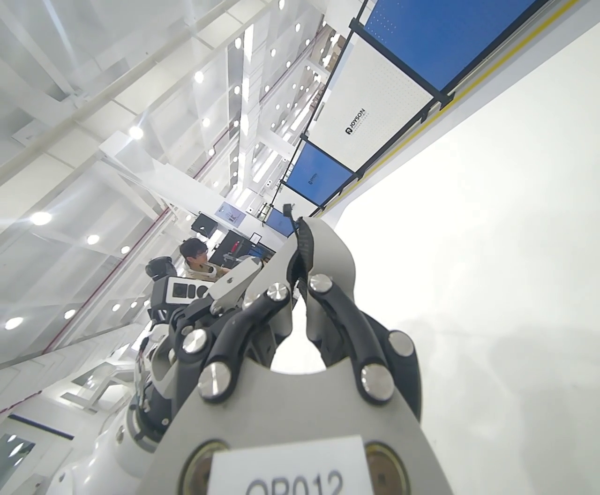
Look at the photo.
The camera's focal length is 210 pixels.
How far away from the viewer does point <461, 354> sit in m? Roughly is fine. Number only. 0.2
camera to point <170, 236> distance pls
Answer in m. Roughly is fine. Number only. 5.1
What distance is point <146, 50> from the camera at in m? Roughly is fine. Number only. 3.0
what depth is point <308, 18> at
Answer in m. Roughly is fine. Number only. 5.0
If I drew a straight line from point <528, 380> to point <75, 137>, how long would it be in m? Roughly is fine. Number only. 4.1
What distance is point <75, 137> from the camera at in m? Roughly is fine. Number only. 2.5
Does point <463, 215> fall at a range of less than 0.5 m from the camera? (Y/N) Y.
